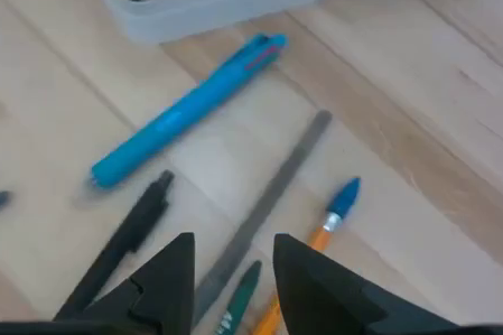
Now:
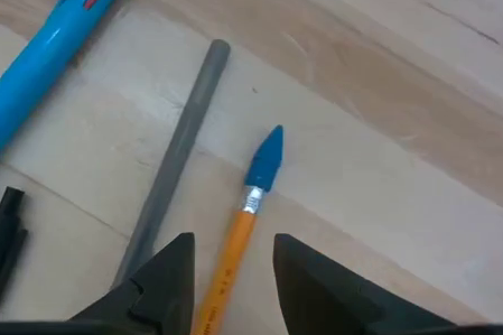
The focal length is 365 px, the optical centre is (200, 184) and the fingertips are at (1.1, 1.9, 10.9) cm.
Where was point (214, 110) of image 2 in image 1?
[313, 156]
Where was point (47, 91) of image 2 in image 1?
[201, 117]
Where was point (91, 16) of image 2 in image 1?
[242, 75]
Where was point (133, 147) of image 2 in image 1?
[252, 166]
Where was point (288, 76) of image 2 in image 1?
[369, 147]
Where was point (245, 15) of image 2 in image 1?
[345, 99]
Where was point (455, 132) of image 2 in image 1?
[487, 217]
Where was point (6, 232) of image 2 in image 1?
[156, 199]
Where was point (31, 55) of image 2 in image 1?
[201, 93]
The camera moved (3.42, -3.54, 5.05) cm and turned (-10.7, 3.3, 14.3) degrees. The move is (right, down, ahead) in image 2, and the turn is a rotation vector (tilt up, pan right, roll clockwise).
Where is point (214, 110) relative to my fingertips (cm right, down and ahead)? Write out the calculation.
Same point in image 1: (313, 156)
Lens distortion: small
With the camera's turn undone = (313, 156) rotated by (10.7, -3.3, -14.3) degrees = (275, 62)
Parallax in x = 275 - 214 = 61 px
Pixels from centre = 275 - 200 = 75 px
Depth = (focal length * move right - pixels from centre * move ahead) / parallax = (365 * 3.42 - 75 * 5.05) / 61 = (1248.3 - 378.75) / 61 = 869.55 / 61 = 14.3 cm
Right of the camera = (x - centre x) * depth / focal length = (214 - 200) * 14.3 / 365 = 0.5 cm
Down from the camera = (y - centre y) * depth / focal length = (110 - 184) * 14.3 / 365 = -2.9 cm
Offset = (right, down, depth) - fingertips = (0.5, -2.9, 14.3) - (1.1, 1.9, 10.9) = (-0.6, -4.8, 3.4) cm
If I closed now, would that point be between the fingertips? no
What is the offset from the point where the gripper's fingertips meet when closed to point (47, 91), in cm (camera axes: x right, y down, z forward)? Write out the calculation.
Same point in image 1: (201, 117)
Lens distortion: small
With the camera's turn undone = (201, 117) rotated by (10.7, -3.3, -14.3) degrees = (153, 48)
Parallax in x = 153 - 47 = 106 px
Pixels from centre = 153 - 200 = -47 px
Depth = (focal length * move right - pixels from centre * move ahead) / parallax = (365 * 3.42 - (-47) * 5.05) / 106 = (1248.3 - (-237.35)) / 106 = 1485.65 / 106 = 14.0 cm
Right of the camera = (x - centre x) * depth / focal length = (47 - 200) * 14.0 / 365 = -5.9 cm
Down from the camera = (y - centre y) * depth / focal length = (91 - 184) * 14.0 / 365 = -3.6 cm
Offset = (right, down, depth) - fingertips = (-5.9, -3.6, 14.0) - (1.1, 1.9, 10.9) = (-7.0, -5.5, 3.1) cm
If I closed now, would that point be between the fingertips? no
